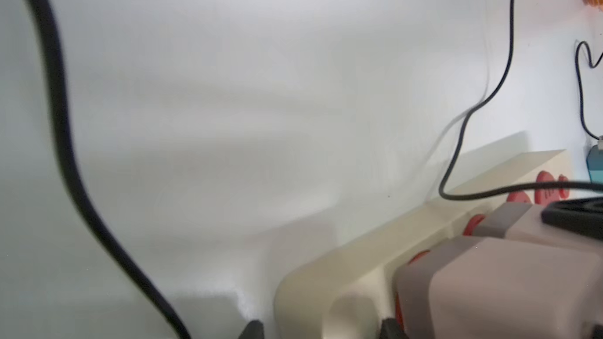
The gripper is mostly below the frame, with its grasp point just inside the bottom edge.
Relative to the gripper's current aim, how far over and up or down is the cream power strip @ (335, 297)? Jog 0.1 inches to the right and 0.7 inches up.
The cream power strip @ (335, 297) — depth? Its depth is about 3.4 inches.
